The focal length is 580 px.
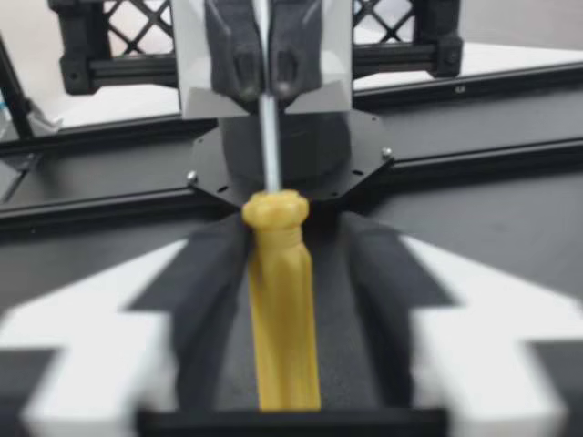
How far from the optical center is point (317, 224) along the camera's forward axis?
53.0cm

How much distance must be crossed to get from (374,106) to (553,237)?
0.993 ft

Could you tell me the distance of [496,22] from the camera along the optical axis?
731 mm

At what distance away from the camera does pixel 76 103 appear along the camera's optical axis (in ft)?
2.41

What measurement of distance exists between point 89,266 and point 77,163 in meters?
0.20

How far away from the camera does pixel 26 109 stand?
690 mm

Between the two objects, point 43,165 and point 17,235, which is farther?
point 43,165

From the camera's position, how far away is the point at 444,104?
70.4 centimetres

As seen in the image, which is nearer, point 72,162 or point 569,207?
point 569,207

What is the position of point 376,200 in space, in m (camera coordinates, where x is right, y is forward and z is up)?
(0.083, 0.553, 0.025)

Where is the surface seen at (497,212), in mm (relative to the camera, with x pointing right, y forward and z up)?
(187, 519, 13)

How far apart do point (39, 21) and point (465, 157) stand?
0.50 meters

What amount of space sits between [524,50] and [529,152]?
0.26 meters

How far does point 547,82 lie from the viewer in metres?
0.71

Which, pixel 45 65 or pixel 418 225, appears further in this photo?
pixel 45 65

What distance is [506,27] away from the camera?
2.412ft

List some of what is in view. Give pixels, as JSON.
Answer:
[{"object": "handle", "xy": [281, 301]}, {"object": "shaft", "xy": [268, 137]}]

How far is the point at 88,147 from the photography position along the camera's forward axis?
2.317 feet
